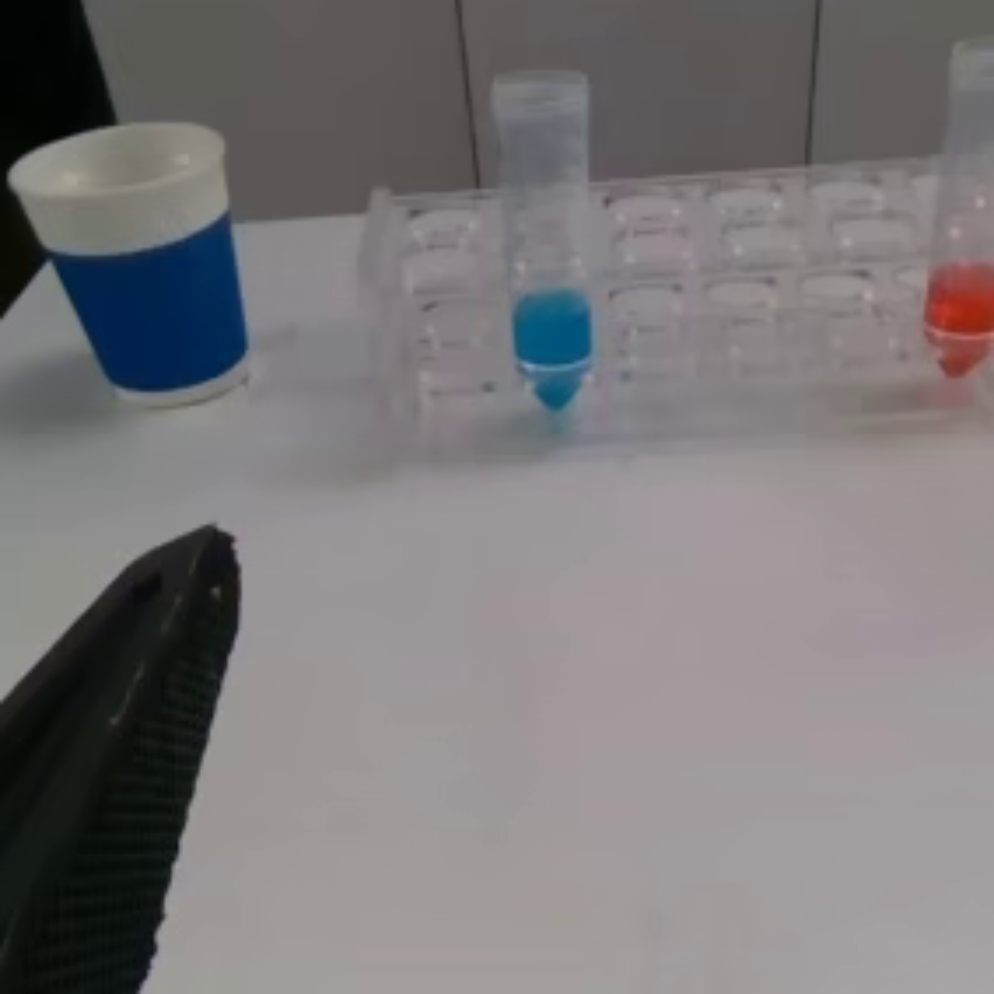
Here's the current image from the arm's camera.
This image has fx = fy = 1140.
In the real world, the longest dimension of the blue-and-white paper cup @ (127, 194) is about 107 mm.
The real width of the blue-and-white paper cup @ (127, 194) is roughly 64 mm.
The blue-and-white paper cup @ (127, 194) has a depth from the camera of 393 mm.
